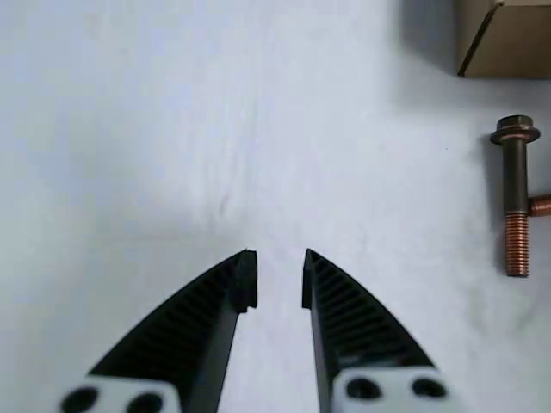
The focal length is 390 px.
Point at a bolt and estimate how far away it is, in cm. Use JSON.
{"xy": [515, 132], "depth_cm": 18.8}
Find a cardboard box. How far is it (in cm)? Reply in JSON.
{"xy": [504, 34], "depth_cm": 18.5}
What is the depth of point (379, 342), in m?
0.088
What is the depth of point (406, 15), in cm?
23.8
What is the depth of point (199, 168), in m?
0.223
